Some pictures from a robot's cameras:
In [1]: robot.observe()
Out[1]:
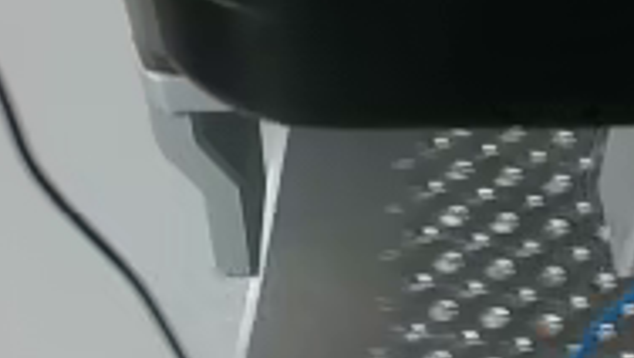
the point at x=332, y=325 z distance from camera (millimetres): 386
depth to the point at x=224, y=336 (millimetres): 390
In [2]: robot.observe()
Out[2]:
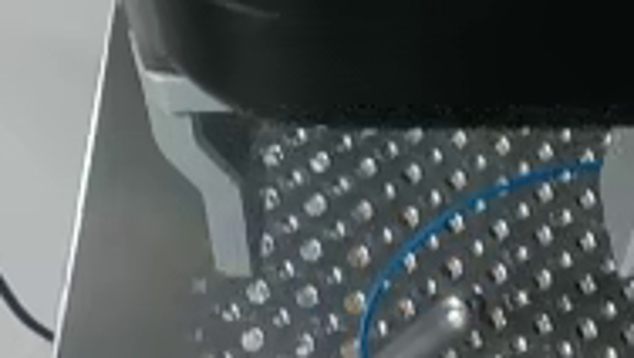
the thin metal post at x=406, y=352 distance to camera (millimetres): 300
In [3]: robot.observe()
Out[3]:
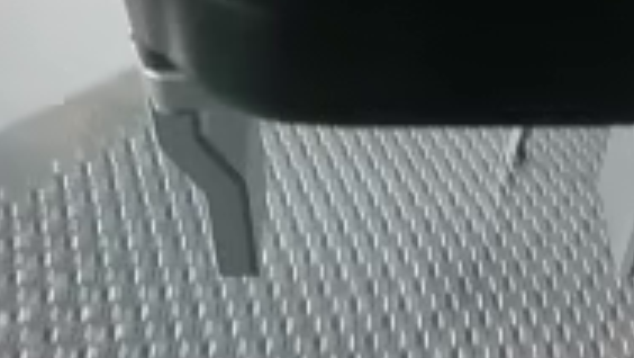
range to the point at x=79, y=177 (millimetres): 591
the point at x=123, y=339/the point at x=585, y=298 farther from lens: point at x=585, y=298
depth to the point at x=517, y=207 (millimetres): 658
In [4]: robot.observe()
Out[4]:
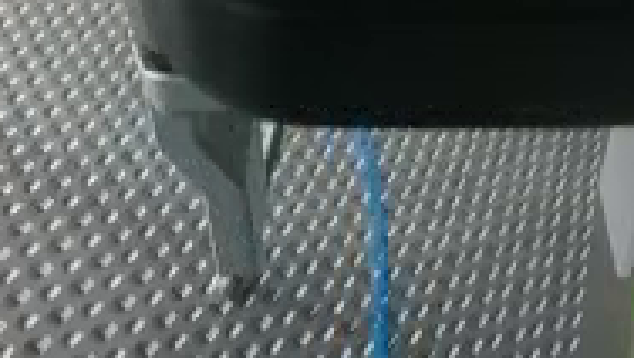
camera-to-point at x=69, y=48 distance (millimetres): 609
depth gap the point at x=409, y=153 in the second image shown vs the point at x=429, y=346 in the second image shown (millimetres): 161
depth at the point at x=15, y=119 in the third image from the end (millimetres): 422
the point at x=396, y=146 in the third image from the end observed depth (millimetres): 444
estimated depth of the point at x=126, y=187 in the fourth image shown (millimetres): 525
